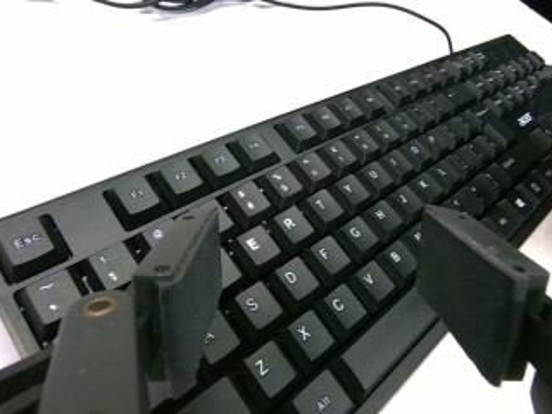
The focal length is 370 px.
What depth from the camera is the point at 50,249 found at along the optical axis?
12.2 centimetres

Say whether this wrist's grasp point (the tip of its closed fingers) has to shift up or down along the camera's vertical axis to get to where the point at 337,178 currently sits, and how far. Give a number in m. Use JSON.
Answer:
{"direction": "up", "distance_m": 0.020}

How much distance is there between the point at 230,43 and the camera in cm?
24.5

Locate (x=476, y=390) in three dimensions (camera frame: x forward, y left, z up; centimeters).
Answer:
(15.8, -8.7, -8.0)

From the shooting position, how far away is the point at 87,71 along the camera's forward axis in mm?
198

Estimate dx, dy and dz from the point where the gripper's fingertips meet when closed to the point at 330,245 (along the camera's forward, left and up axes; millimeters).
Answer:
(42, -8, -10)

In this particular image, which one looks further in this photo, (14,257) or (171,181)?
(171,181)

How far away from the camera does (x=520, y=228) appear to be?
202mm

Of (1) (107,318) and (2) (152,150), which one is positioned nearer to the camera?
(1) (107,318)

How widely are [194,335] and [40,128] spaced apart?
14.3cm

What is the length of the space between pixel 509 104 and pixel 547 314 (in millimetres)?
251

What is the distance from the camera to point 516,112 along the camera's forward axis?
0.269 metres

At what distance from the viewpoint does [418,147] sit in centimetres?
20.5

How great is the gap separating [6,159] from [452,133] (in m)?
0.231

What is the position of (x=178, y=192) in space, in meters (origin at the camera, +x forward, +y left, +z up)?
(0.146, 0.037, 0.006)

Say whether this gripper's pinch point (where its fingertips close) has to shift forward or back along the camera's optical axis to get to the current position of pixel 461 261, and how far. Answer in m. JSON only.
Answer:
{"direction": "back", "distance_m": 0.029}

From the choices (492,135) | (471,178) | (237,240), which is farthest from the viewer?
(492,135)

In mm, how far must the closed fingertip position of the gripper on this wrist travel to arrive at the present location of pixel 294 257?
43

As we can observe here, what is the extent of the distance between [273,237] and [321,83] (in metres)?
0.140

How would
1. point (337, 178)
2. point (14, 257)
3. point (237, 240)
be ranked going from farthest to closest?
point (337, 178), point (237, 240), point (14, 257)

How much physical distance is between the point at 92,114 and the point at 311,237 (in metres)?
0.122

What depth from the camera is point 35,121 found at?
172mm

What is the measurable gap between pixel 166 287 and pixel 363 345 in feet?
0.312

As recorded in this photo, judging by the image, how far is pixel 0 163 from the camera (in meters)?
0.157

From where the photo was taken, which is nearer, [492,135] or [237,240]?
[237,240]

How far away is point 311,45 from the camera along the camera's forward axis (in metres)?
0.271

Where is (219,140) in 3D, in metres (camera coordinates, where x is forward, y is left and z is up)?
(0.169, 0.025, 0.030)
